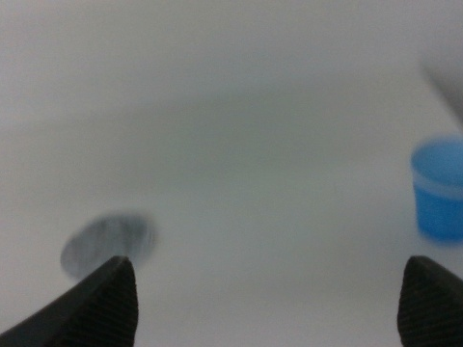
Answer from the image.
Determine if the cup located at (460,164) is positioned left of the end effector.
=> nope
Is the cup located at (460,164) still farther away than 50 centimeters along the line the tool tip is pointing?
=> nope
